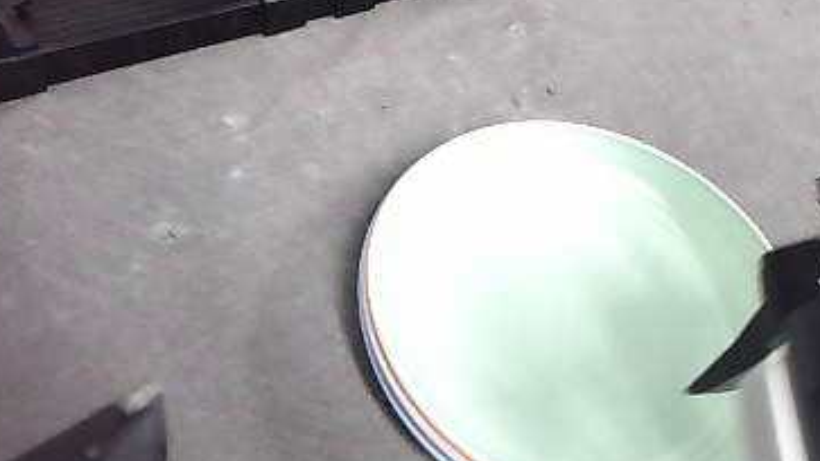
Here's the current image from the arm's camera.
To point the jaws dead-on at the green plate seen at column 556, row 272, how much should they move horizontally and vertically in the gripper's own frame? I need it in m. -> 0.014 m right, 0.151 m down
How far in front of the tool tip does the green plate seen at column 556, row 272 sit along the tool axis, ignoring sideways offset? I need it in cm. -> 34.2 cm
